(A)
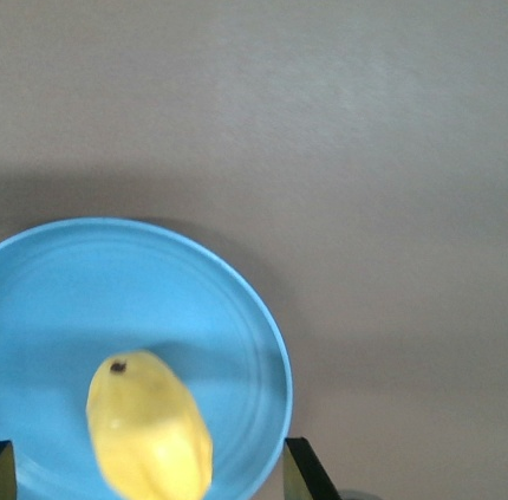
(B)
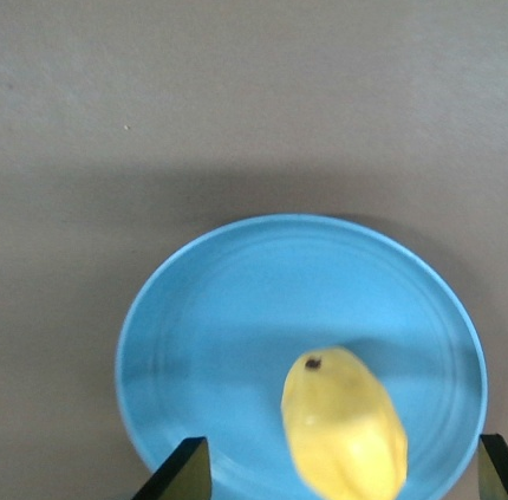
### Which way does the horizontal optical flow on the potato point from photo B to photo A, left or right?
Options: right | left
left

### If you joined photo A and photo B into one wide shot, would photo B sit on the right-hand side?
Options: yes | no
no

